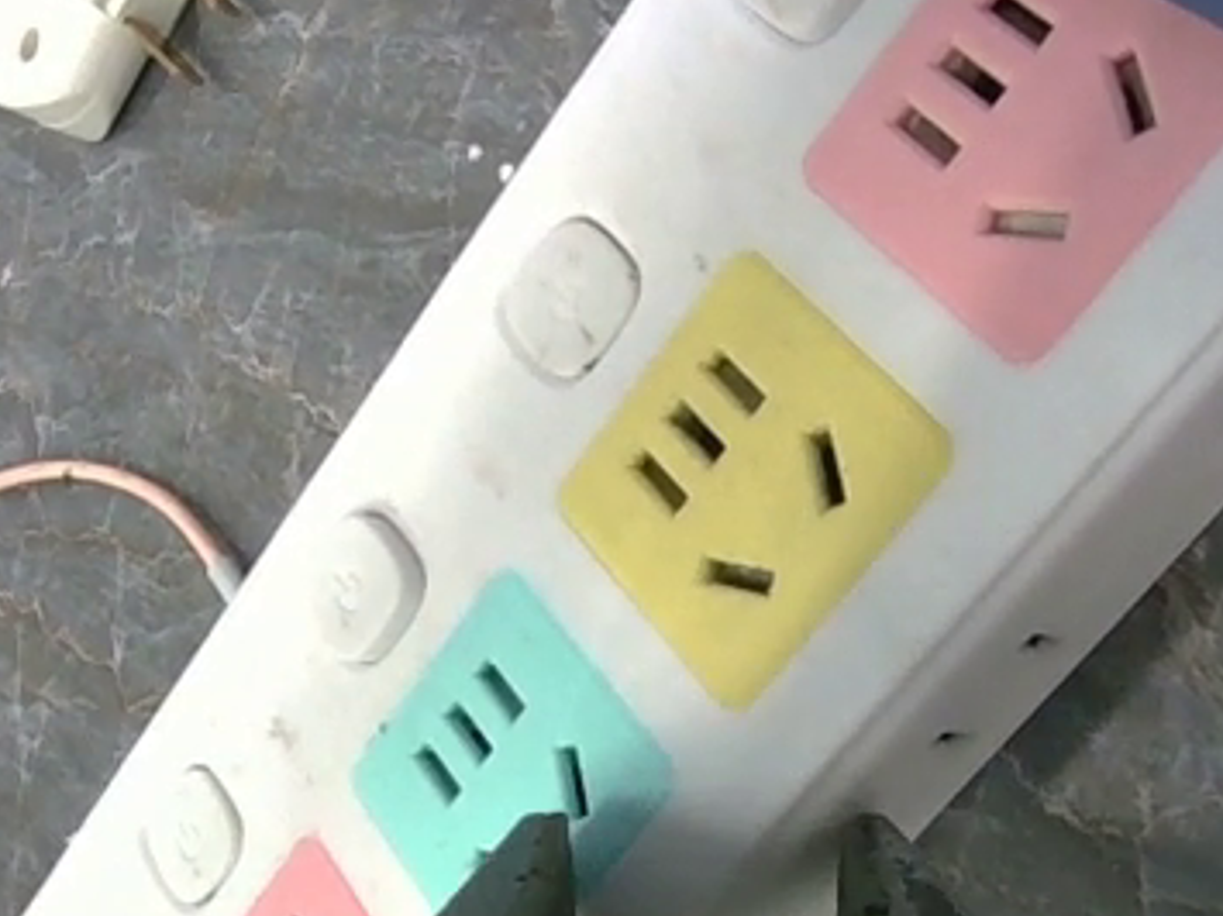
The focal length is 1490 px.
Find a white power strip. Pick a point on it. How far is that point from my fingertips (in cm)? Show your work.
Where the fingertips would meet: pixel (710, 844), depth ≈ 15.0 cm
White power strip: pixel (869, 346), depth ≈ 13.7 cm
Forward = object depth − fingertip depth = 13.7 − 15.0 = -1.3 cm
Right of the fingertips ≈ 1.5 cm
Down from the fingertips ≈ -4.7 cm
Distance = √(forward² + right² + down²) = √((-1.3)² + 1.5² + (-4.7)²) = 5.1 cm
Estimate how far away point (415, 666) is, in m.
0.17
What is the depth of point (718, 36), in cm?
14.8
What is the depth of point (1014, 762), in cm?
16.0
